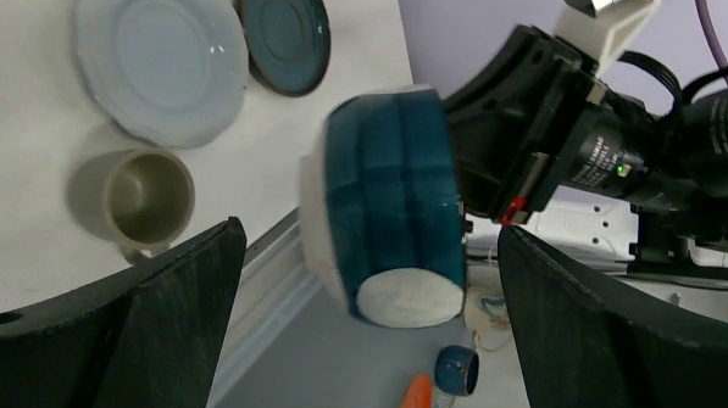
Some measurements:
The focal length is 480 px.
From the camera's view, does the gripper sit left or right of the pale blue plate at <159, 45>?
right
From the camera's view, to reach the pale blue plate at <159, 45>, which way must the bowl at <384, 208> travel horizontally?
left
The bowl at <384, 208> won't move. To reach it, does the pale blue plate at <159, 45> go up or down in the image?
down
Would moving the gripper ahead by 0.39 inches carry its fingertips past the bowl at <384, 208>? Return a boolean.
false
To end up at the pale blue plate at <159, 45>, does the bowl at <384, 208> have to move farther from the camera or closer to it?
farther
